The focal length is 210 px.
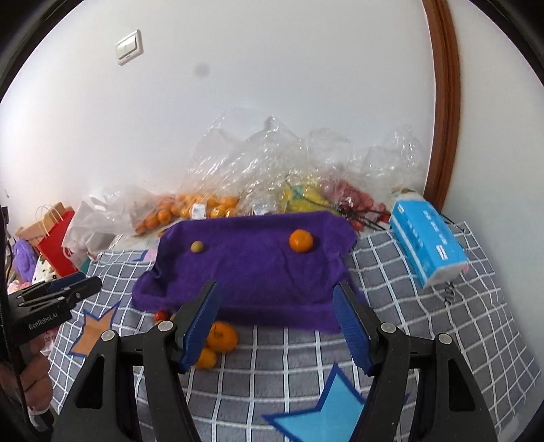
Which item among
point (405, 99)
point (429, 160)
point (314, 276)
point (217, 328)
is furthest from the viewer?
point (429, 160)

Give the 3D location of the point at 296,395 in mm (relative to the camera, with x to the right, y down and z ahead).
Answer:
(25, 194, 192)

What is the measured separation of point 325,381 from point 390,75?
606 mm

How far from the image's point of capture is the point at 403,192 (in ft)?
1.572

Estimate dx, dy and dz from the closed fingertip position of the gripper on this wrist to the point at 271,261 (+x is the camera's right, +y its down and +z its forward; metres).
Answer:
(-0.009, 0.017, 0.233)

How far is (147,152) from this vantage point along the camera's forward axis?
1.588ft

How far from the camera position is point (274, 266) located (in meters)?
0.354

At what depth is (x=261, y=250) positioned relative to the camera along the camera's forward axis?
38.8cm

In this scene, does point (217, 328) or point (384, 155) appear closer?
point (217, 328)

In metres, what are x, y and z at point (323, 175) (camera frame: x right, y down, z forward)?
(0.092, -0.107, 0.388)

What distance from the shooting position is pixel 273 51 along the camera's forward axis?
13.07 inches

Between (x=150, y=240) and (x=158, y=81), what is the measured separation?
410 mm

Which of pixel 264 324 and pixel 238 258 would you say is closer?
pixel 264 324

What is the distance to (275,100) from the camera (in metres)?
0.409

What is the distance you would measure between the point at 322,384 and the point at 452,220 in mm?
554

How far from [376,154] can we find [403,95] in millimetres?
184

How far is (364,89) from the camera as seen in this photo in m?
0.373

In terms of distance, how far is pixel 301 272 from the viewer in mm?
338

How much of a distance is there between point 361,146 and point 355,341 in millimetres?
495

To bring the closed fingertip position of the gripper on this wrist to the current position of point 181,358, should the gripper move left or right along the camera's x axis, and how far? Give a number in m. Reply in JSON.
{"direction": "left", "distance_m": 0.034}

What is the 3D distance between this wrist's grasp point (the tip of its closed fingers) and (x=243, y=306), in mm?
155

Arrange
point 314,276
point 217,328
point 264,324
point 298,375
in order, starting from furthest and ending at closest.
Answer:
point 314,276, point 264,324, point 217,328, point 298,375

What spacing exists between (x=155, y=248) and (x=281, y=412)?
42.6cm

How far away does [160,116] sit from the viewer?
1.389ft

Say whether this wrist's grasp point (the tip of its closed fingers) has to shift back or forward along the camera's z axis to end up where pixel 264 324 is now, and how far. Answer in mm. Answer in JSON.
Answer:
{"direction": "forward", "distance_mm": 141}

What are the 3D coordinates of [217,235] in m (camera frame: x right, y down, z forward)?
(-0.121, 0.008, 0.429)

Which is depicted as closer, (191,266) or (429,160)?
(191,266)
